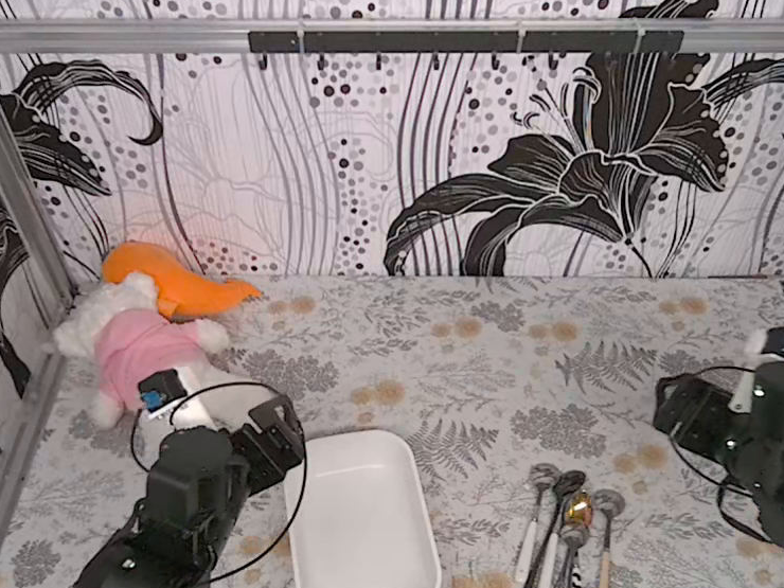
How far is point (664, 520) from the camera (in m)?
0.972
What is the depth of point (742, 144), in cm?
108.7
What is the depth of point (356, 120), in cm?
105.2
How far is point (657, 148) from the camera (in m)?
1.094
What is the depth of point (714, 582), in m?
0.922
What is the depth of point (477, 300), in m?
1.226
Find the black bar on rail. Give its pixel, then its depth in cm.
(292, 41), 92.7 cm
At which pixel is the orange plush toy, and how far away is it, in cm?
(180, 289), 117.4 cm
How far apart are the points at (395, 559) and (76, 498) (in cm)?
42.5
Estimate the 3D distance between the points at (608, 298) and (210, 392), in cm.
74.9
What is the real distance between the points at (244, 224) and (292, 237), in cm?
7.8
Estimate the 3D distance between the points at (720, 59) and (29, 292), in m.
1.038
